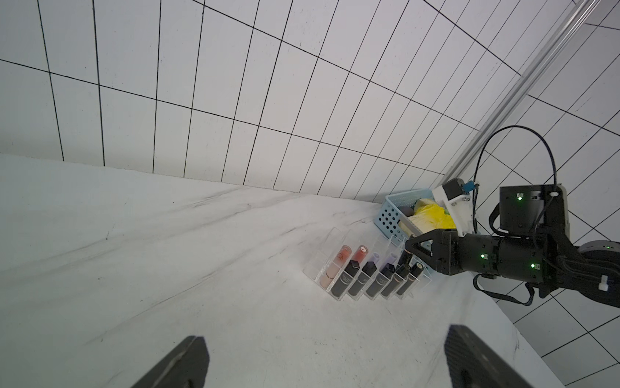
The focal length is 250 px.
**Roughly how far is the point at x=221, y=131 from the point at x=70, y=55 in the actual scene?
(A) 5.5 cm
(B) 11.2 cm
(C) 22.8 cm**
(C) 22.8 cm

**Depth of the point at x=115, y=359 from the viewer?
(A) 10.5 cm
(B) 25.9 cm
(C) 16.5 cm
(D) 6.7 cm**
(B) 25.9 cm

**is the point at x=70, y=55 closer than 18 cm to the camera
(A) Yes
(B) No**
(B) No

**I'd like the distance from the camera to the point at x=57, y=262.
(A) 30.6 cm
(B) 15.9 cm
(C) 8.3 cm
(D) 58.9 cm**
(A) 30.6 cm

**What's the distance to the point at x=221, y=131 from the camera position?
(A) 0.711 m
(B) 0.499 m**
(B) 0.499 m

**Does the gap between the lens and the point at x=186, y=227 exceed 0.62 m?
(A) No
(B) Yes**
(A) No

